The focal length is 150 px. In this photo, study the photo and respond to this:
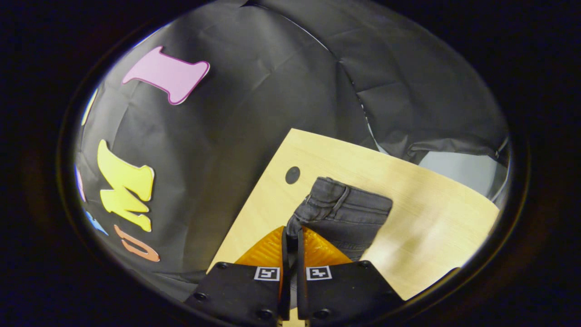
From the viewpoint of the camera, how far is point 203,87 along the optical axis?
12.05 inches

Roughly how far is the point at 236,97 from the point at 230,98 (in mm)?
17

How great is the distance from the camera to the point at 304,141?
16.78 inches

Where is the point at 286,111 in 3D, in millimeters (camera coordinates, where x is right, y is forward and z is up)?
(-16, 471, 221)

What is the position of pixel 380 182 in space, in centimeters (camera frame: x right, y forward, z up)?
(15.5, 21.9, -3.0)

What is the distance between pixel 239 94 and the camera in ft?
1.229

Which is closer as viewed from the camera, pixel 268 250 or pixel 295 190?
pixel 268 250

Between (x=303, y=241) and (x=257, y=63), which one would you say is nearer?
(x=303, y=241)

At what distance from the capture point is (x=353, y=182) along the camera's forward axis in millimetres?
259

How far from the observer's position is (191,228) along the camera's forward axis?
42.7 cm

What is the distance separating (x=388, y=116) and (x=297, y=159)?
0.612m

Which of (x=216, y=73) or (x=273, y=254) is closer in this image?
(x=273, y=254)

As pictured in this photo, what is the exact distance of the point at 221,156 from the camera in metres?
0.419

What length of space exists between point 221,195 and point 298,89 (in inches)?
19.47

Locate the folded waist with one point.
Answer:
(345, 213)

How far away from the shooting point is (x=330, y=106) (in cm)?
50.9

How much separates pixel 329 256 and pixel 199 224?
0.561 meters

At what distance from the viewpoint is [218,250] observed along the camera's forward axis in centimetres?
52.5
